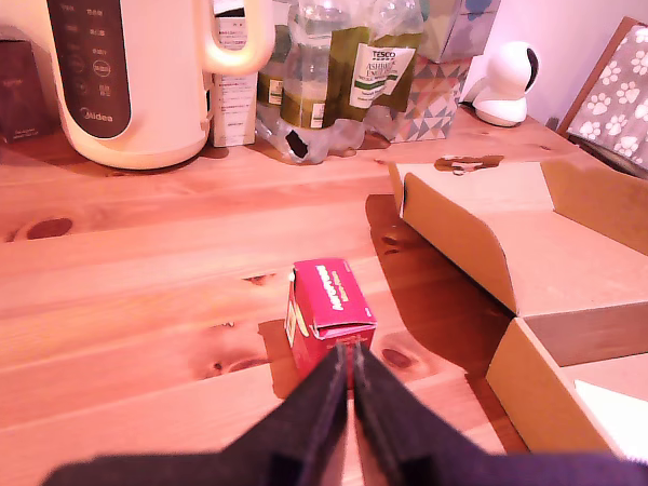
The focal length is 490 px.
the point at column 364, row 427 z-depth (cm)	9.7
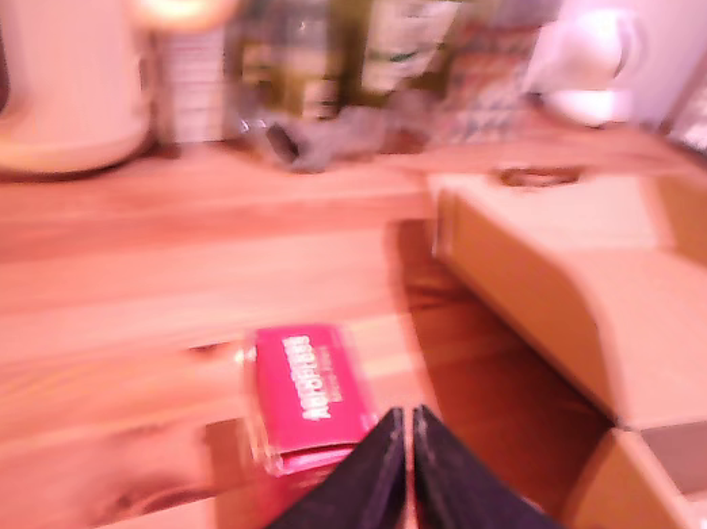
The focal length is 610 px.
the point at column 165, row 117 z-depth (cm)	48.4
